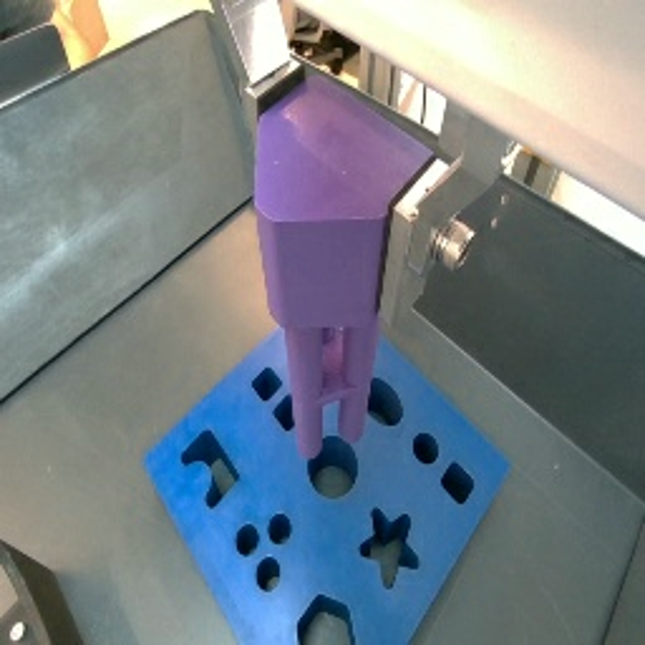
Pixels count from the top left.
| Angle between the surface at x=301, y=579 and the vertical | 90° |
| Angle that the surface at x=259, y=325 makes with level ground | 0° |
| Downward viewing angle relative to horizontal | 52° |
